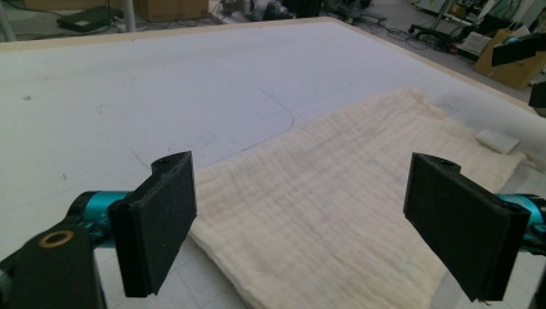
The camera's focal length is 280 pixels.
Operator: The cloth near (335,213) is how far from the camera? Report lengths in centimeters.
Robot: The cloth near (335,213) sits about 19.0 cm away.
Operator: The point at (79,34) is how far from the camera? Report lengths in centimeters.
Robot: The point at (79,34) sits about 175.4 cm away.
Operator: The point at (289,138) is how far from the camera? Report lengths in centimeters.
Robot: The point at (289,138) sits about 22.8 cm away.
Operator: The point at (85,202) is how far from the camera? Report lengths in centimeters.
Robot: The point at (85,202) sits about 7.5 cm away.
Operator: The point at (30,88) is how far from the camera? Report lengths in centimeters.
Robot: The point at (30,88) sits about 23.4 cm away.
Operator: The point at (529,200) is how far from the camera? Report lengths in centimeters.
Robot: The point at (529,200) sits about 7.5 cm away.
